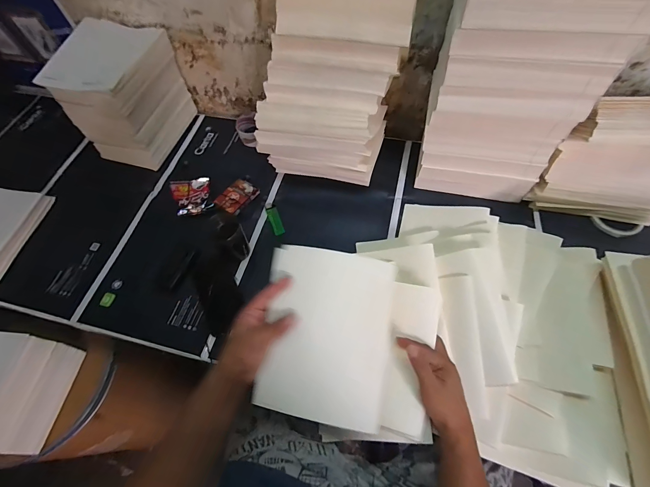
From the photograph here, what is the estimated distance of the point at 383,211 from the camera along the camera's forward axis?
0.674 meters

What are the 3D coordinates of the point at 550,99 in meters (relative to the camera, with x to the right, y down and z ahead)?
(0.339, -0.218, 0.466)

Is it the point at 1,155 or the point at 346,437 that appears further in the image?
the point at 1,155

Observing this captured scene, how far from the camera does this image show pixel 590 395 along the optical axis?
1.409ft

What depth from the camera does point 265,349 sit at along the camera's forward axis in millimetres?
419

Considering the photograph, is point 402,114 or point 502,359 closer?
point 502,359

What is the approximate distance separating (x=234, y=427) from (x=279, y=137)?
535mm

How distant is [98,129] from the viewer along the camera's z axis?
0.762m

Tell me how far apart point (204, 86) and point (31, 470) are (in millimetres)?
1608

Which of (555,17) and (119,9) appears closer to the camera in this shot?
(555,17)

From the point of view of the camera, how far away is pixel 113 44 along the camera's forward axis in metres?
0.675

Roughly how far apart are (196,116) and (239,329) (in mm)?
698

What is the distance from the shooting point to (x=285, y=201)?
0.704 m

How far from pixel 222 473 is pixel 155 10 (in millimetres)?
916

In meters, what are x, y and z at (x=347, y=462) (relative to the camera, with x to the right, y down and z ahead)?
(0.036, 0.353, 0.498)

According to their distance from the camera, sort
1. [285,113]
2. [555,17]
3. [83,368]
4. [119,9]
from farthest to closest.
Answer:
[83,368] > [119,9] > [285,113] > [555,17]

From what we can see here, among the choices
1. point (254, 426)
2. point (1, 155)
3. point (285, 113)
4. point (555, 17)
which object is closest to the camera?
point (555, 17)

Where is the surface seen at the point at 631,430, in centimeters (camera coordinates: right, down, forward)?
(40.7, 24.9, 41.2)

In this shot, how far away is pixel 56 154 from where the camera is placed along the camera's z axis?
106.2cm

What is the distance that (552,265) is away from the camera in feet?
1.719

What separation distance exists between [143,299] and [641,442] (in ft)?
2.676

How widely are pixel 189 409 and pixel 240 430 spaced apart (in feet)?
0.567

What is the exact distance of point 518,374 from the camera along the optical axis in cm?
47.3
